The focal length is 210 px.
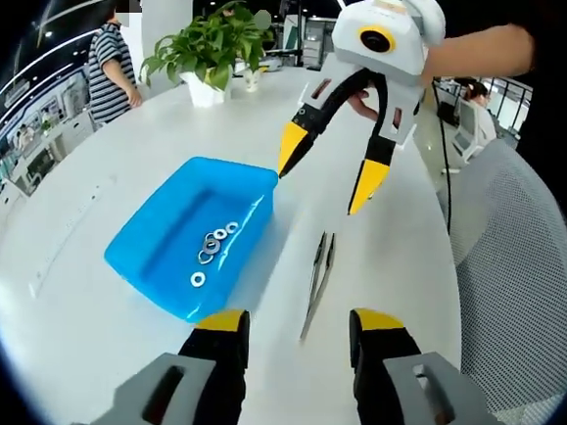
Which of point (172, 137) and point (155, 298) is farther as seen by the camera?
point (172, 137)

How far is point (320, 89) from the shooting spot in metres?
0.160

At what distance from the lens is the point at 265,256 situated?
20.6 cm

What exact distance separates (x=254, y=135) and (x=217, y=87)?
23.8 centimetres

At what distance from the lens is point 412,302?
16.4 centimetres

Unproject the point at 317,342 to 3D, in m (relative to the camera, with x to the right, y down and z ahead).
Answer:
(0.027, 0.108, 0.146)

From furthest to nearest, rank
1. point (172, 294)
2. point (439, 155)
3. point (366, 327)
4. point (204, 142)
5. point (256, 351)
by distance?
point (439, 155) → point (204, 142) → point (172, 294) → point (256, 351) → point (366, 327)

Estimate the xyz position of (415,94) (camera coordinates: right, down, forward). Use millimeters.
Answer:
(111, -103, 129)

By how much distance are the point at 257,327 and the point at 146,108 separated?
0.962 m

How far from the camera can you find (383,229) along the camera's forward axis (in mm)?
231

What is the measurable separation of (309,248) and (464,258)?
0.229 meters

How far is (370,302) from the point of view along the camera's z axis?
169mm

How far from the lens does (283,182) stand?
289mm

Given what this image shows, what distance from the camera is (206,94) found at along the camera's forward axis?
0.541 m

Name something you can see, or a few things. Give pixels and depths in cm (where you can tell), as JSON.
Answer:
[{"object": "grey mesh chair", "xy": [530, 256]}, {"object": "blue container", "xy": [166, 232], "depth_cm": 21.4}]

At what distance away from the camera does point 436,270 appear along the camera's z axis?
187mm

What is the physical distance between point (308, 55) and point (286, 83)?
5208mm

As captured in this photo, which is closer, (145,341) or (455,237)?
(145,341)
